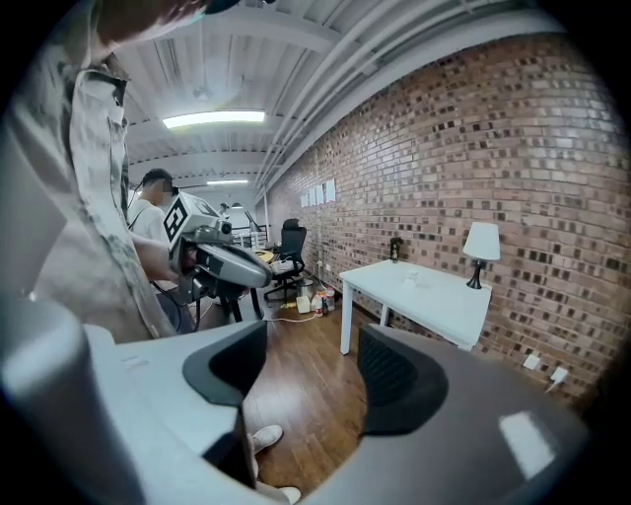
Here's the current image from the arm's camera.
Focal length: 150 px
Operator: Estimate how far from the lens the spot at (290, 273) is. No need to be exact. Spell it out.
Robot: one hundred ninety-four centimetres
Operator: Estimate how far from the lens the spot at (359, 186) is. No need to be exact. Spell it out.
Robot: one hundred forty-eight centimetres
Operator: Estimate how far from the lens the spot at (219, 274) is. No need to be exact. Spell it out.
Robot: seventeen centimetres
